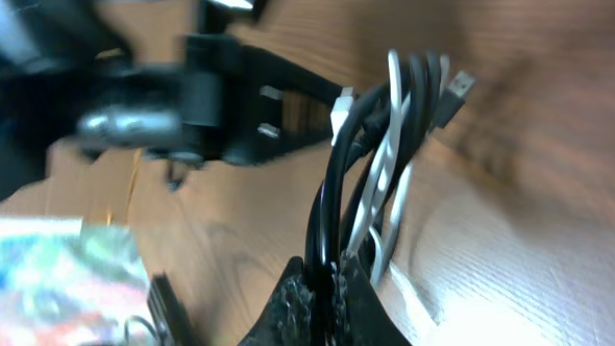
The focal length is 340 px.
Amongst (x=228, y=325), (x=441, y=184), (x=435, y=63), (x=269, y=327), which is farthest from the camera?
(x=228, y=325)

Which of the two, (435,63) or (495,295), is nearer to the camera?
(435,63)

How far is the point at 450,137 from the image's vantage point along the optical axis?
0.23 metres

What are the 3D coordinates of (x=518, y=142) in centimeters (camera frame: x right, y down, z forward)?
(12.8, -1.9, 20.1)

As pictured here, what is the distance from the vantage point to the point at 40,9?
0.520 ft

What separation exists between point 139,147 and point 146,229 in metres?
0.65

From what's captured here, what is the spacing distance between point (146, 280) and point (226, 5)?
1.07 m

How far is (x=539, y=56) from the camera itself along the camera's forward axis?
0.20m

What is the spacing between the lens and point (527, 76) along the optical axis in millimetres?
200

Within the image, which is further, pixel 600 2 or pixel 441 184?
pixel 441 184

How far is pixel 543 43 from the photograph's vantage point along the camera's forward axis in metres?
0.20

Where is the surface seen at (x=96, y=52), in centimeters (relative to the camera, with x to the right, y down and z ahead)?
(-11.3, -6.4, 18.0)

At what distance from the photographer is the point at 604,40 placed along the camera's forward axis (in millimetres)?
173

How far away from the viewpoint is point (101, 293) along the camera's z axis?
997 mm

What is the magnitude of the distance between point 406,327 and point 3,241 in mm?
987

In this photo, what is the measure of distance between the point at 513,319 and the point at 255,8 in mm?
236

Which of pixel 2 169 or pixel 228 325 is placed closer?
pixel 2 169

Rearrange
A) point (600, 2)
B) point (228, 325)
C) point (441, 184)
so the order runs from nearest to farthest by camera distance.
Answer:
1. point (600, 2)
2. point (441, 184)
3. point (228, 325)

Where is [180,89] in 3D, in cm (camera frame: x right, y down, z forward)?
(-6.9, -4.6, 18.5)

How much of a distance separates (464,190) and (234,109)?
0.16 m

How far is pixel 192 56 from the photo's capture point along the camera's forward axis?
163 millimetres

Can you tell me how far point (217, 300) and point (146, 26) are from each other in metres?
0.68

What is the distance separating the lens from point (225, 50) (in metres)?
0.17
